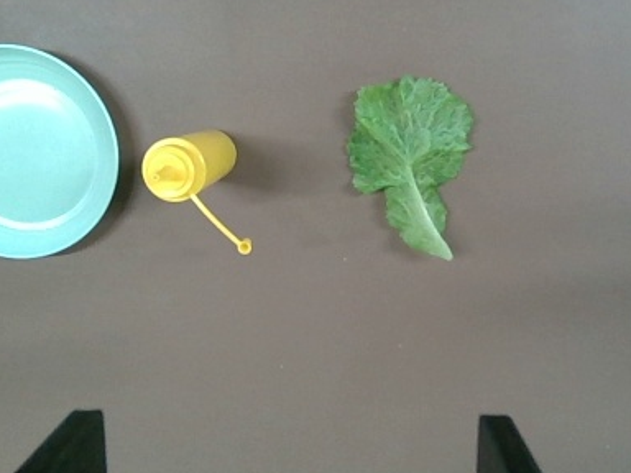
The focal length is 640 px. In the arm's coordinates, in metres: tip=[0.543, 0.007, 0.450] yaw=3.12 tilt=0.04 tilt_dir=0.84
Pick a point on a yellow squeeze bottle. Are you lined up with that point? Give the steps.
Yellow squeeze bottle: at (179, 166)
Spot straight below the gripper: (334, 193)
Gap right in the image ≈ -0.107 m
Gap up in the image ≈ 0.041 m
Image right, in the arm's axes = (cos(yaw), sin(yaw)) = (cos(3.12), sin(3.12)) = (-1.000, 0.022)
Image up, in the arm's axes = (-sin(yaw), cos(yaw)) = (-0.022, -1.000)
Move = gap right * image right + gap up * image up = -0.107 * (-1.000, 0.022) + 0.041 * (-0.022, -1.000) = (0.106, -0.043) m
Goal = tip + move = (0.543, 0.007) + (0.106, -0.043) = (0.649, -0.036) m
Distance to move = sqrt(0.106^2 + (-0.043)^2) = 0.114 m
Lined up (within 0.02 m)? 0.114 >= 0.02, so no
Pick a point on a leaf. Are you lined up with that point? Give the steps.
Leaf: at (409, 138)
Spot straight below the gripper: (334, 193)
Gap right in the image ≈ 0.071 m
Gap up in the image ≈ 0.053 m
Image right, in the arm's axes = (cos(yaw), sin(yaw)) = (cos(3.12), sin(3.12)) = (-1.000, 0.022)
Image up, in the arm's axes = (-sin(yaw), cos(yaw)) = (-0.022, -1.000)
Move = gap right * image right + gap up * image up = 0.071 * (-1.000, 0.022) + 0.053 * (-0.022, -1.000) = (-0.072, -0.051) m
Goal = tip + move = (0.543, 0.007) + (-0.072, -0.051) = (0.471, -0.044) m
Distance to move = sqrt((-0.072)^2 + (-0.051)^2) = 0.088 m
Lined up (within 0.02 m)? 0.088 >= 0.02, so no
